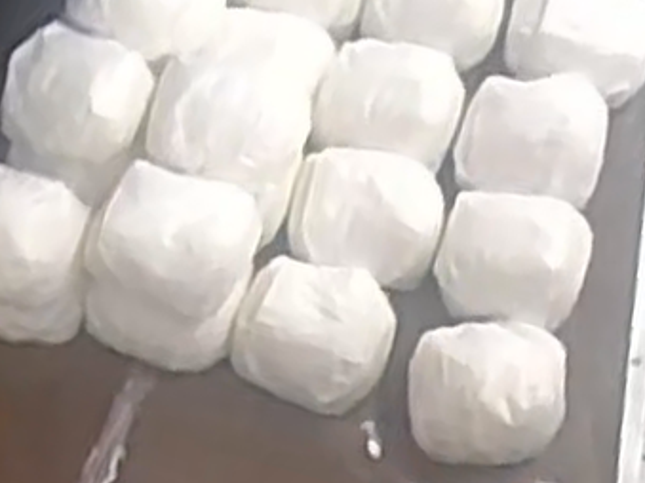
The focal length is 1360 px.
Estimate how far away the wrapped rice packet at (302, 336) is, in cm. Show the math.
Edge pixels: (239, 308), (387, 360)
Real size ≈ 8.6 cm
Apparent size = √((387 - 239)² + (360 - 308)²) = 157 px
Distance from the camera = focal length · real size / apparent size = 1360 · 8.6 / 157 = 74.5 cm
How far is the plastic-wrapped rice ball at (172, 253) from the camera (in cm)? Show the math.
Edge pixels: (189, 176), (140, 363)
Real size ≈ 10.5 cm
Apparent size = √((189 - 140)² + (363 - 176)²) = 193 px
Distance from the camera = focal length · real size / apparent size = 1360 · 10.5 / 193 = 74.0 cm
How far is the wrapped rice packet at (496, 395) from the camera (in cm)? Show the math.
Edge pixels: (406, 395), (566, 395)
Real size ≈ 8.6 cm
Apparent size = 566 - 406 = 160 px
Distance from the camera = focal length · real size / apparent size = 1360 · 8.6 / 160 = 73.1 cm
